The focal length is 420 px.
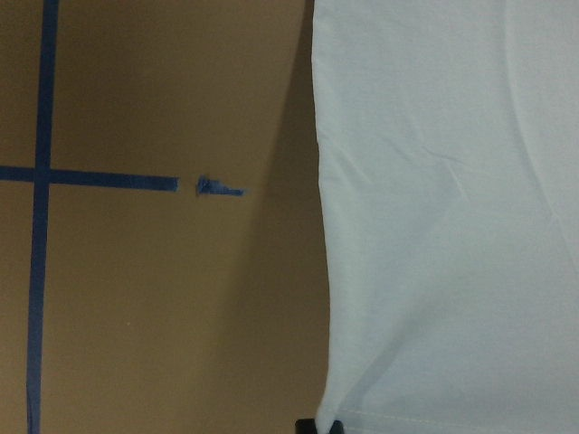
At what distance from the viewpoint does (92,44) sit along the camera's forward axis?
28.9cm

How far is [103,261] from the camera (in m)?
0.299

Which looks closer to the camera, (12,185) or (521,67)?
(12,185)

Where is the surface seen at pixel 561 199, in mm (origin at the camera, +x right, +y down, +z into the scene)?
(200, -15, 310)

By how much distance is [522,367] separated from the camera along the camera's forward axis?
28.8 centimetres

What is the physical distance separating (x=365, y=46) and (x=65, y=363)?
0.312 meters

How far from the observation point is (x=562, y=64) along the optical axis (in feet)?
1.029

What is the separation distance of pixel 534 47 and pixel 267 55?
0.651 ft

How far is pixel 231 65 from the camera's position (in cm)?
29.9

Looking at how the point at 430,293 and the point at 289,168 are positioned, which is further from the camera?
the point at 289,168

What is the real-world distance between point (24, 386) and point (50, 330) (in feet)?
0.144

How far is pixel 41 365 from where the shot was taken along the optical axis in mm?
299

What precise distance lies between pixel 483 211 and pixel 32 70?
0.329 m

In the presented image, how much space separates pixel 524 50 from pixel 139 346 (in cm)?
35.7

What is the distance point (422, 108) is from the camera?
30.0cm

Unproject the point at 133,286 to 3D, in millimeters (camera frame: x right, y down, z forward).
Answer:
(-112, 48, 302)

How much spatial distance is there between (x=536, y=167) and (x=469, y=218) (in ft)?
0.217

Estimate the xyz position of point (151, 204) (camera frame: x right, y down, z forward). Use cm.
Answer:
(-9.8, -1.0, 29.9)

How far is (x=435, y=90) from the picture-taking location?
0.986ft

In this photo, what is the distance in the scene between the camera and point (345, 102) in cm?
29.6

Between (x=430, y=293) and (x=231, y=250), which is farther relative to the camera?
(x=231, y=250)
